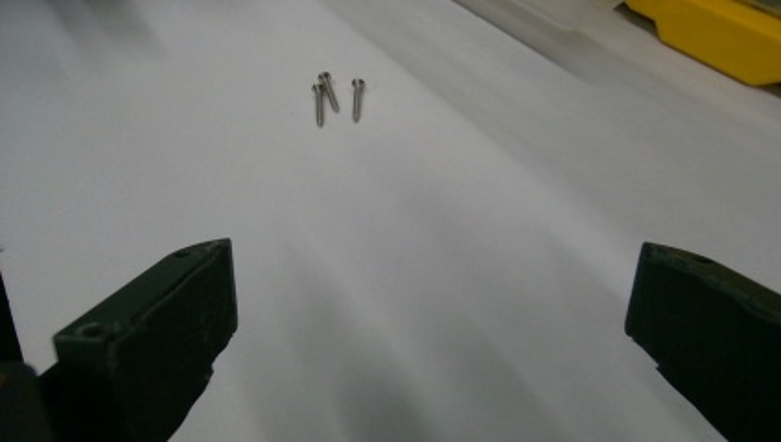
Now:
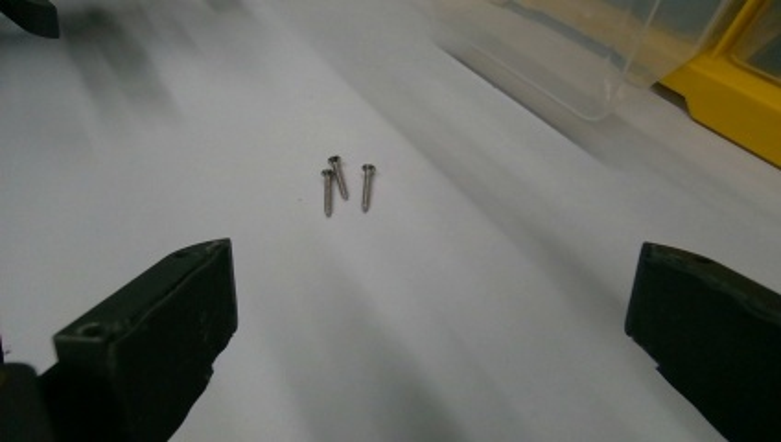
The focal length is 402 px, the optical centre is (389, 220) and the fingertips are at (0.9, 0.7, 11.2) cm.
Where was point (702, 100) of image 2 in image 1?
[672, 22]
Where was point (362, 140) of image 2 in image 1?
[350, 61]
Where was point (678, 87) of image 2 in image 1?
[648, 10]
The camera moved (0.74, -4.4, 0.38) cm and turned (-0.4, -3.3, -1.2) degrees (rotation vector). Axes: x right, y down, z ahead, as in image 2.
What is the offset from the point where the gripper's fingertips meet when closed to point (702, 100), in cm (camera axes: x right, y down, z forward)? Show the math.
Same point in image 1: (672, 22)
Lens distortion: small
Corrected for the turn = (672, 22) rotated by (0.4, 3.3, 1.2) degrees = (714, 16)
Shift in y = 16 − 100 = -84 px
Pixels from centre = 16 − 220 = -204 px
Depth = (focal length × move down − pixels from centre × move ahead) ÷ shift = (402 × (-4.4) − (-204) × 0.38) ÷ (-84) = (-1768.8 − (-77.52)) ÷ (-84) = -1691.28 ÷ (-84) = 20.1 cm
Right of the camera ≈ 15.8 cm
Down from the camera ≈ -6.1 cm
From the fingertips = (right, down, depth) − fingertips = (15.8, -6.1, 20.1) − (0.9, 0.7, 11.2) = (14.9, -6.8, 8.9) cm
Between the fingers? no
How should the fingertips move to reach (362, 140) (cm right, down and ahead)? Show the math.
Same point in image 1: (350, 61)
Lens distortion: small
Corrected for the turn = (350, 61) rotated by (0.4, 3.3, 1.2) degrees = (377, 58)
Shift in y = 58 − 140 = -82 px
Pixels from centre = 58 − 220 = -162 px
Depth = (focal length × move down − pixels from centre × move ahead) ÷ shift = (402 × (-4.4) − (-162) × 0.38) ÷ (-82) = (-1768.8 − (-61.56)) ÷ (-82) = -1707.24 ÷ (-82) = 20.8 cm
Right of the camera = (x − centre x) × depth ÷ focal length = (362 − 389) × 20.8 ÷ 402 = -1.4 cm
Down from the camera = (y − centre y) × depth ÷ focal length = (140 − 220) × 20.8 ÷ 402 = -4.1 cm
From the fingertips = (right, down, depth) − fingertips = (-1.4, -4.1, 20.8) − (0.9, 0.7, 11.2) = (-2.3, -4.8, 9.6) cm
Between the fingers? no
